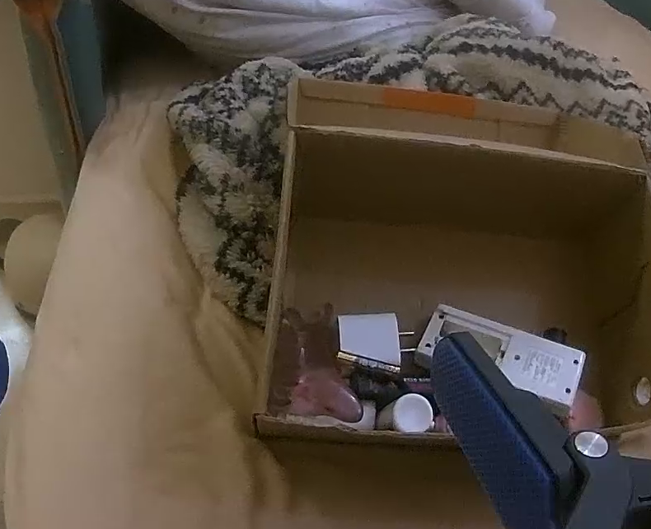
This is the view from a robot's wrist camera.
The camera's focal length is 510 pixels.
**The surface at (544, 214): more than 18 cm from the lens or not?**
Yes

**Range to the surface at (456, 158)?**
About 33.6 cm

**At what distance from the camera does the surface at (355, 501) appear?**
About 29.9 cm

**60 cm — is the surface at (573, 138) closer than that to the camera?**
Yes

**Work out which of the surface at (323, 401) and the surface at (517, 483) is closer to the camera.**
The surface at (517, 483)

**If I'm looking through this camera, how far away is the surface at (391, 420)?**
About 30.4 cm

